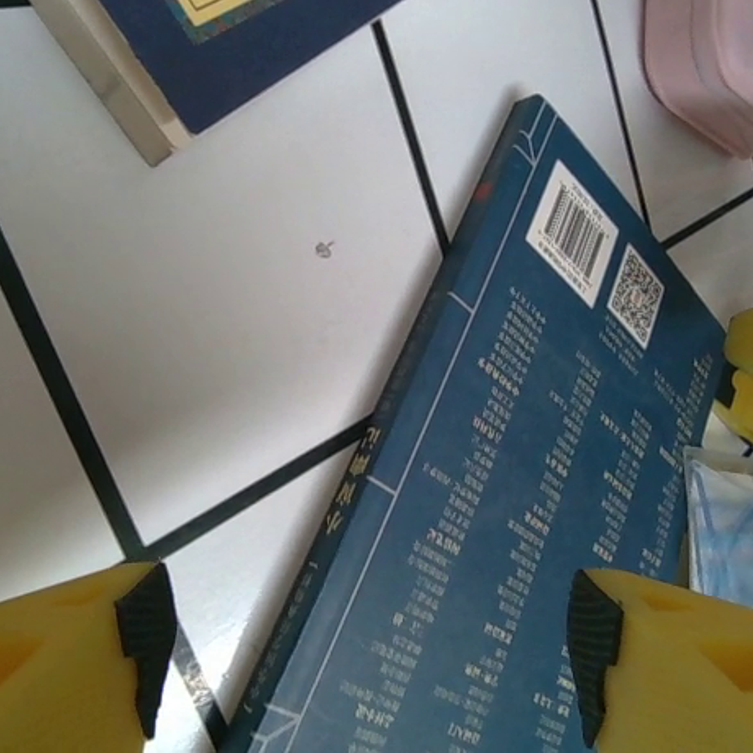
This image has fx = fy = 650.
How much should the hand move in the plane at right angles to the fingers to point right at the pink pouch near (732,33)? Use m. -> 0.121 m to the right, then 0.076 m up
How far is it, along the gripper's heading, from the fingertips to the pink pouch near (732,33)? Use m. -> approximately 0.171 m
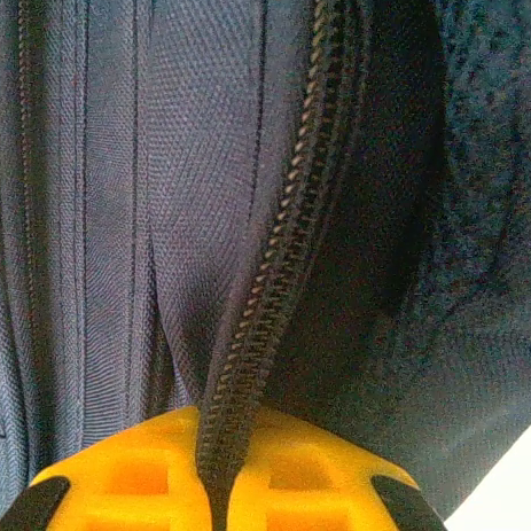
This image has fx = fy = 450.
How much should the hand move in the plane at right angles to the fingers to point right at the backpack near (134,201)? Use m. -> 0.017 m to the left, then 0.042 m up
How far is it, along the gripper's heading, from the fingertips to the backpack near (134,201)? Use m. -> approximately 0.020 m
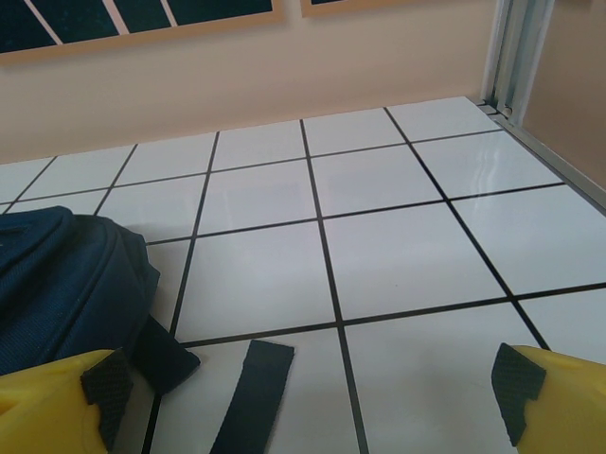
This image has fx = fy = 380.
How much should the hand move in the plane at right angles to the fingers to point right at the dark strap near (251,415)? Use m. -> 0.027 m to the left, then 0.088 m down
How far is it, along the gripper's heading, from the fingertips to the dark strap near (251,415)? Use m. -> approximately 0.053 m
